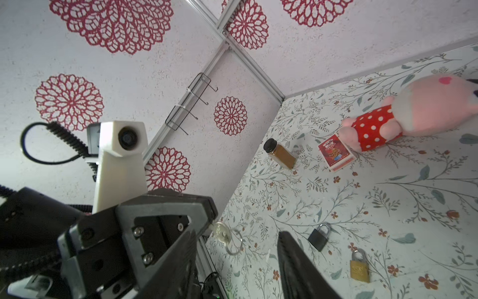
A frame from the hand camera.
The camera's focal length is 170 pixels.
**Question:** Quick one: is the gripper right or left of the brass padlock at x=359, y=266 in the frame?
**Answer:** left

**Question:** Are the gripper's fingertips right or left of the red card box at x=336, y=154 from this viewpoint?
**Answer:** left

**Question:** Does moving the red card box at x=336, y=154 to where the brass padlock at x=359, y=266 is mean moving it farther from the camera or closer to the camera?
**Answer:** closer

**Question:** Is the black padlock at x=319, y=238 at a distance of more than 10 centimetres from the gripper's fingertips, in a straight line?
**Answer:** yes

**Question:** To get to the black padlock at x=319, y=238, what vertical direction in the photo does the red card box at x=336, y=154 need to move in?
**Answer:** down

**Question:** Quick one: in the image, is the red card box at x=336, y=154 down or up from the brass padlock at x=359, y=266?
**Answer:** up

